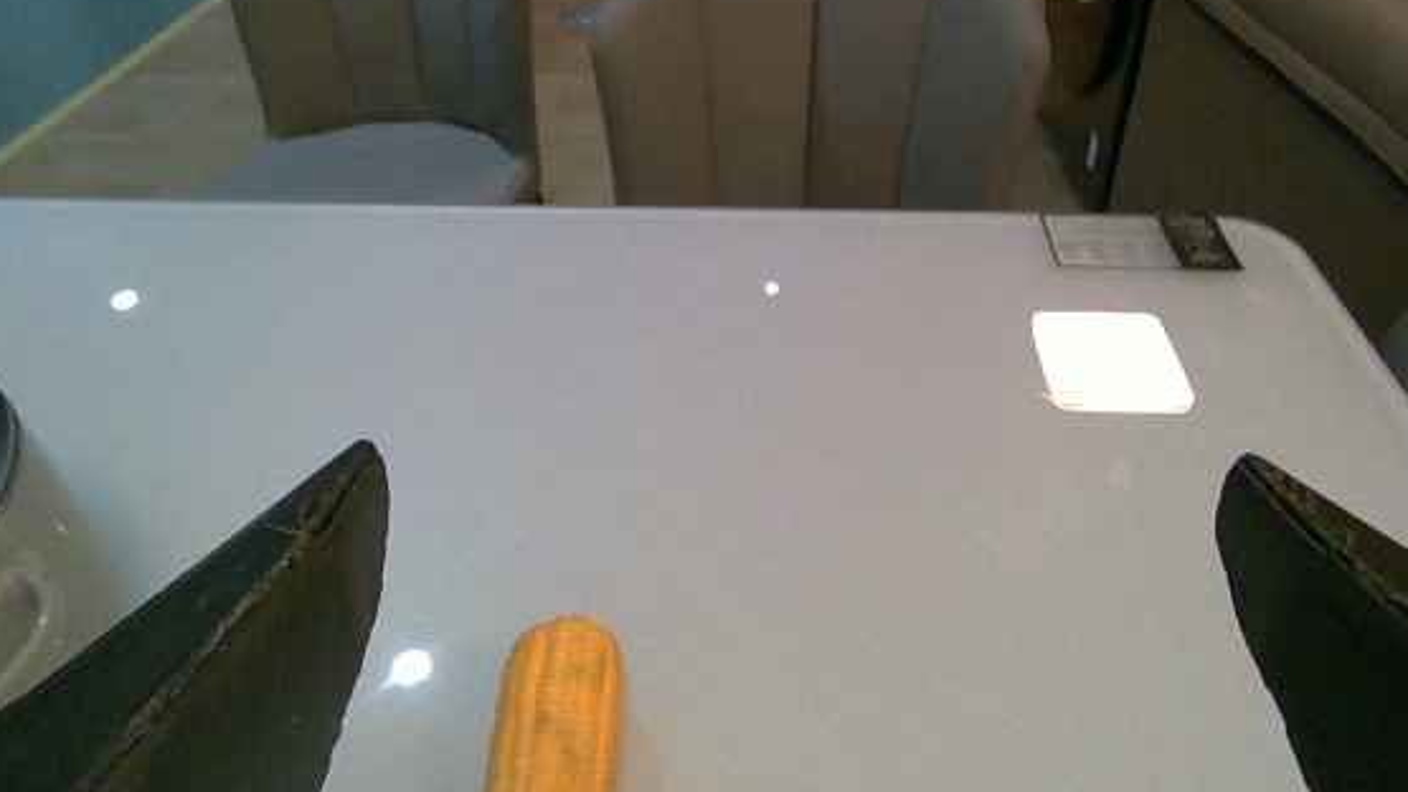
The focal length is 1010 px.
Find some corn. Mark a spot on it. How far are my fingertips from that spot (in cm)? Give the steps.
Where the fingertips would meet: pixel (798, 485), depth: about 10.0 cm
Corn: pixel (551, 747), depth: about 38.1 cm
Ahead = object depth - fingertip depth = 38.1 - 10.0 = 28.1 cm
Right of the fingertips: about -7.1 cm
Down from the fingertips: about 16.3 cm
Total distance = sqrt(ahead^2 + right^2 + down^2) = sqrt(28.1^2 + (-7.1)^2 + 16.3^2) = 33.3 cm
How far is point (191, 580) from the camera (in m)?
0.08
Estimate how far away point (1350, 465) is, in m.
0.59
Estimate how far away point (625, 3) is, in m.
0.99
